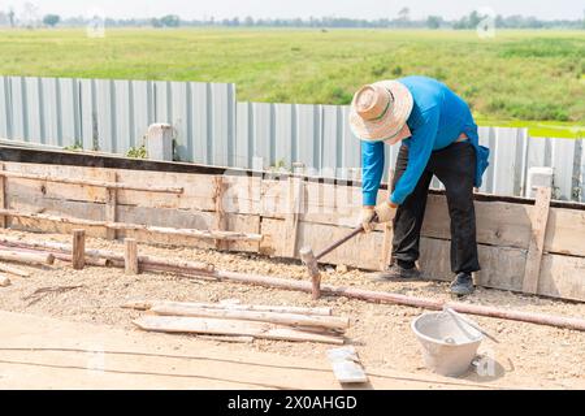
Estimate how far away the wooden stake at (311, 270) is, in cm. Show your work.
Endpoints: (305, 246), (319, 297)
True size ≈ 38.3 cm
Apparent size = √((319 - 305)² + (297 - 246)²) = 53 px
Focal length ≈ 790 px
Depth = focal length × true size / apparent size = 790 × 38.3 / 53 = 570.9 cm
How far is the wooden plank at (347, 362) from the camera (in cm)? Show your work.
Endpoints: (340, 346), (353, 383)
True size ≈ 22.9 cm
Apparent size = √((353 - 340)² + (383 - 346)²) = 39 px
Depth = focal length × true size / apparent size = 790 × 22.9 / 39 = 463.9 cm
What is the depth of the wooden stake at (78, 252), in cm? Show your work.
Endpoints: (78, 229), (78, 269)
True size ≈ 33.1 cm
Apparent size = 269 - 229 = 40 px
Depth = focal length × true size / apparent size = 790 × 33.1 / 40 = 653.7 cm
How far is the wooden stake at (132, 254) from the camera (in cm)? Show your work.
Endpoints: (130, 238), (131, 274)
True size ≈ 29.8 cm
Apparent size = √((131 - 130)² + (274 - 238)²) = 36 px
Depth = focal length × true size / apparent size = 790 × 29.8 / 36 = 653.9 cm
